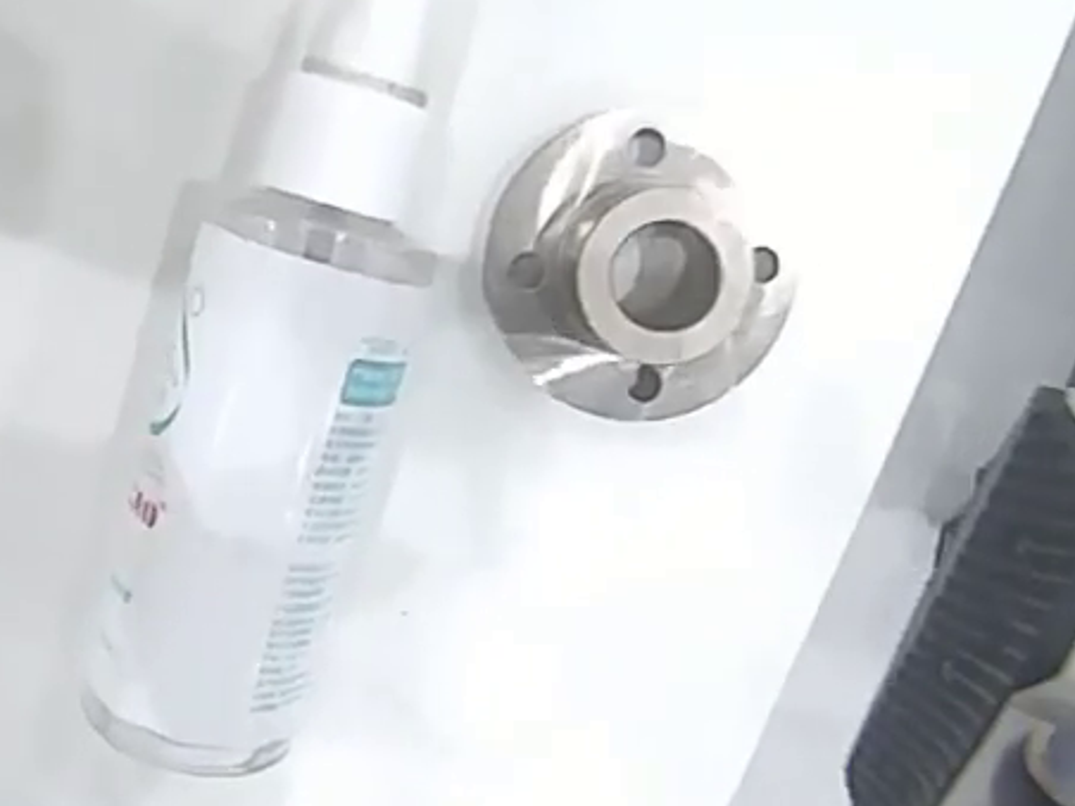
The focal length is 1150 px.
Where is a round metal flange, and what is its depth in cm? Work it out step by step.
Pixel: (638, 293)
Edge pixels: (542, 146), (712, 401)
Size in the image = √((712 − 542)² + (401 − 146)²) = 306 px
Real size ≈ 5.6 cm
Depth = focal length × real size / size in the image = 1150 × 5.6 / 306 = 21.0 cm
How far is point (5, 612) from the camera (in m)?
0.225
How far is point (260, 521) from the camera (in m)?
0.174
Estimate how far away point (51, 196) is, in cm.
20.7
